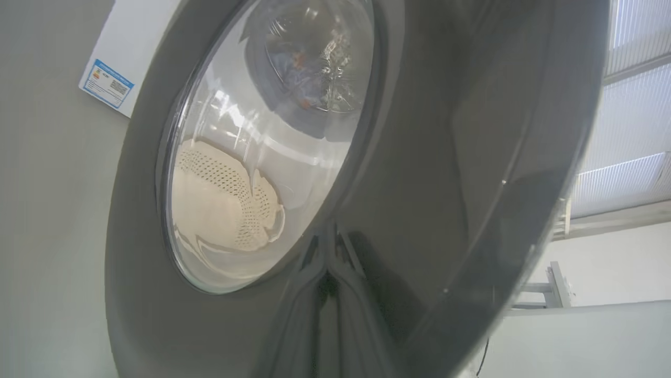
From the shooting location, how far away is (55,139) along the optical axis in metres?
0.450

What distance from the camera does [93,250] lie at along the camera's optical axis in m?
0.443

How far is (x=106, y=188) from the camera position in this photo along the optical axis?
493mm

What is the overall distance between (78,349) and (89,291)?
9.1cm

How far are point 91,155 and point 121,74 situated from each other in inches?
7.28

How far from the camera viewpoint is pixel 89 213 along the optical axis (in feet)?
1.501

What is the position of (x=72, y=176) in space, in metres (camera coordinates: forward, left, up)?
(0.455, 0.496, 0.016)

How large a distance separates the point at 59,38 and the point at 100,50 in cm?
21.5

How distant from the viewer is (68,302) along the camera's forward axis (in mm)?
394

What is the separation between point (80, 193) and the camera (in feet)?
1.499

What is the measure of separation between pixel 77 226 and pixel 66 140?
17.2cm

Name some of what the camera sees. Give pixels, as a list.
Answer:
- washing machine door [445, 157]

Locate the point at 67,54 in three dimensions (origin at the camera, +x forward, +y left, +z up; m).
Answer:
(0.481, 0.548, 0.269)

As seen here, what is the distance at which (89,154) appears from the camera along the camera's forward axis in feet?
1.594

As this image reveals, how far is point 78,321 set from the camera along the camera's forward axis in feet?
1.295
